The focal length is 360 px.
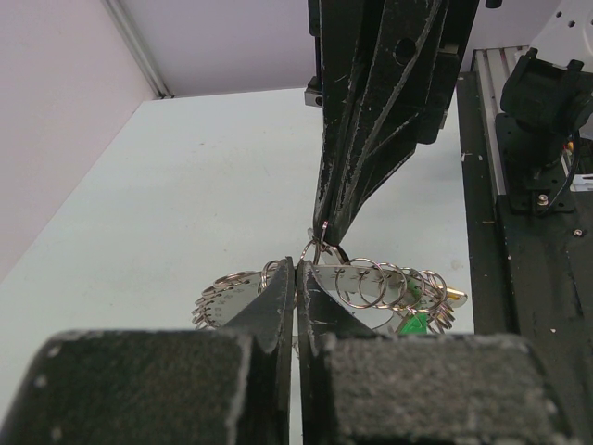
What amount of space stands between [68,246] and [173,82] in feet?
1.628

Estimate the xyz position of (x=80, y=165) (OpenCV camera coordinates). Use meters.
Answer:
(-0.441, -0.120, 0.721)

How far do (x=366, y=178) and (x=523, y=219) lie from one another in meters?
0.364

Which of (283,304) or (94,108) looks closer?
(283,304)

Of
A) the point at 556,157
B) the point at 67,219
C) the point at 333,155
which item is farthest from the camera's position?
the point at 67,219

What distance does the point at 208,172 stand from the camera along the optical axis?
64.7 cm

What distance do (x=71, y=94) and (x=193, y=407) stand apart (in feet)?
2.760

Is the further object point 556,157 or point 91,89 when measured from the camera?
point 91,89

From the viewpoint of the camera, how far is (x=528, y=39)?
671mm

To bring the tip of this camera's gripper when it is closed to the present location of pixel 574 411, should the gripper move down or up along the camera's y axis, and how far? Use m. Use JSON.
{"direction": "down", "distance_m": 0.144}

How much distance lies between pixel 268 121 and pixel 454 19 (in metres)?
0.573

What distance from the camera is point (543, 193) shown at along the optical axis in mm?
450

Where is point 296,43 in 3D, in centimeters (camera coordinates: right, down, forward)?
(-0.7, -38.6, 76.3)

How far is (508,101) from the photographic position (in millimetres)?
431

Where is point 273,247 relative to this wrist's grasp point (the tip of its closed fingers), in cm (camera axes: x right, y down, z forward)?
(-3.4, 1.3, 35.9)

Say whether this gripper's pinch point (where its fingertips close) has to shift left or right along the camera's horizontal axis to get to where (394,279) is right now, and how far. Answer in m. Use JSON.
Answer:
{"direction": "right", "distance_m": 0.049}

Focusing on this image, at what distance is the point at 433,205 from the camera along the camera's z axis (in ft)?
1.635

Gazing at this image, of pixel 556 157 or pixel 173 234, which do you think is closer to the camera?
pixel 556 157

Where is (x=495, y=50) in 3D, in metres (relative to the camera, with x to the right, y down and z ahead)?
(0.374, -0.334, 0.685)

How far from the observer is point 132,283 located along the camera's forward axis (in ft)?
1.732

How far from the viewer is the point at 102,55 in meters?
0.760

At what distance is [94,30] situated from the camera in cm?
74.1

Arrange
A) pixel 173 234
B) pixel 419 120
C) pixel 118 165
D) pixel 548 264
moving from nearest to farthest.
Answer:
pixel 419 120, pixel 548 264, pixel 173 234, pixel 118 165

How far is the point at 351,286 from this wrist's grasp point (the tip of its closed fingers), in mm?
42

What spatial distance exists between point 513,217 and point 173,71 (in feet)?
2.643

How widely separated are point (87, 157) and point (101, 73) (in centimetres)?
18.3

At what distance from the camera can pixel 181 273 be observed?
1.698 ft
